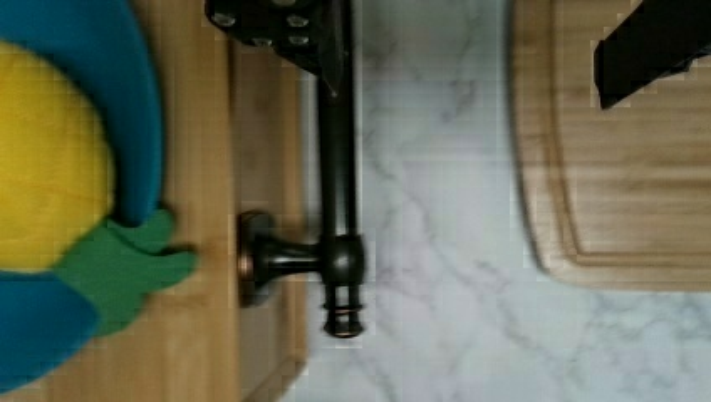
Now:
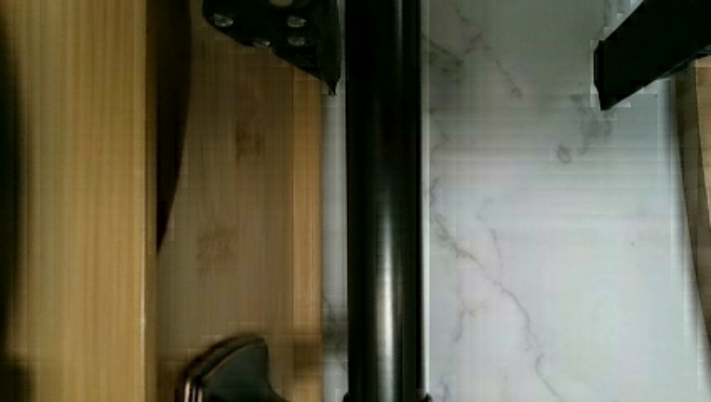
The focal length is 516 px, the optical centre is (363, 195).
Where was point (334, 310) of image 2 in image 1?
[309, 214]
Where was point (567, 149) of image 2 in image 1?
[447, 115]
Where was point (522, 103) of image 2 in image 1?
[422, 84]
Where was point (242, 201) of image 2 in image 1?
[259, 139]
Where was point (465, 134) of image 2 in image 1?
[388, 104]
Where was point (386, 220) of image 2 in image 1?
[337, 143]
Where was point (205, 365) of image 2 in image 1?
[249, 216]
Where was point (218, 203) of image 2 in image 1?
[250, 137]
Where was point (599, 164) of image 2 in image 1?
[465, 121]
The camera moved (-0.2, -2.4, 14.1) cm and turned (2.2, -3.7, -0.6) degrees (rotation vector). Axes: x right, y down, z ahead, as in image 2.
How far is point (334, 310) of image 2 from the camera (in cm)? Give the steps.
Same point in image 1: (309, 214)
Lens distortion: small
Without the rotation = (309, 214) rotated by (-2.2, 3.7, 0.6) degrees = (342, 233)
Shift in y = 233 - 310 = -77 px
Pixels from centre = 233 - 195 = 38 px
Depth = (focal length × move down - pixels from centre × move ahead) / shift = (516 × (-2.4) - 38 × 14.1) / (-77) = (-1238.4 - 535.8) / (-77) = -1774.2 / (-77) = 23.0 cm
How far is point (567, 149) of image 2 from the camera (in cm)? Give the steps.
Same point in image 1: (447, 115)
Lens distortion: small
Without the rotation = (447, 115) rotated by (-2.2, 3.7, 0.6) degrees = (482, 135)
Shift in x = 482 - 567 = -85 px
Pixels from centre = 482 - 363 = 119 px
Depth = (focal length × move right - pixels from centre × move ahead) / shift = (516 × (-0.2) - 119 × 14.1) / (-85) = (-103.2 - 1677.9) / (-85) = -1781.1 / (-85) = 21.0 cm
